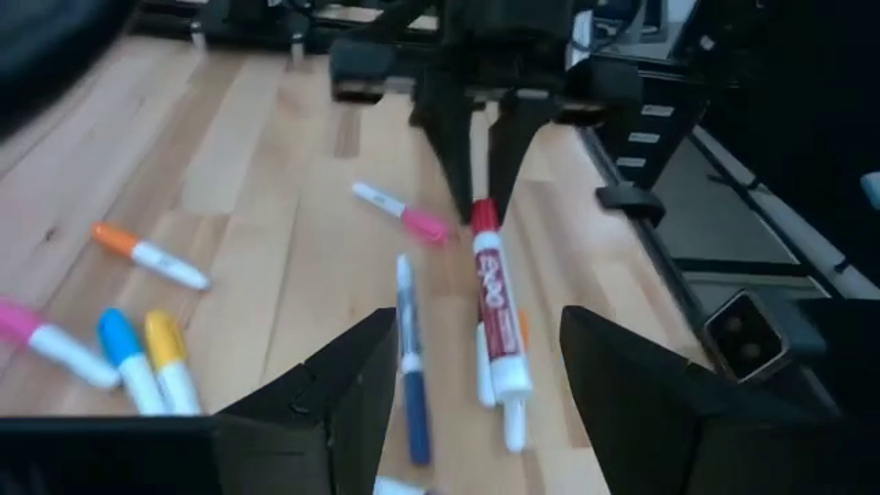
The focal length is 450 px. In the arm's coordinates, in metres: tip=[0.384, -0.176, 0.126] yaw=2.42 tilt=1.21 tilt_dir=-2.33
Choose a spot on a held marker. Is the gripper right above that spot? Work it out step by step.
Held marker: pixel (498, 330)
Spot straight below the gripper: below the image
Offset right in the image ≈ 0.025 m
Offset up in the image ≈ 0.066 m
Image right, in the arm's axes = (cos(yaw), sin(yaw)) = (cos(2.42), sin(2.42)) = (-0.751, 0.661)
Image up, in the arm's axes = (-sin(yaw), cos(yaw)) = (-0.661, -0.751)
Move = offset right * image right + offset up * image up = 0.025 * (-0.751, 0.661) + 0.066 * (-0.661, -0.751) = (-0.062, -0.033) m
New position = tip + move = (0.384, -0.176) + (-0.062, -0.033) = (0.322, -0.209) m
Distance to move = sqrt((-0.062)^2 + (-0.033)^2) = 0.070 m
Lined up (within 0.02 m)? 0.070 >= 0.02, so no
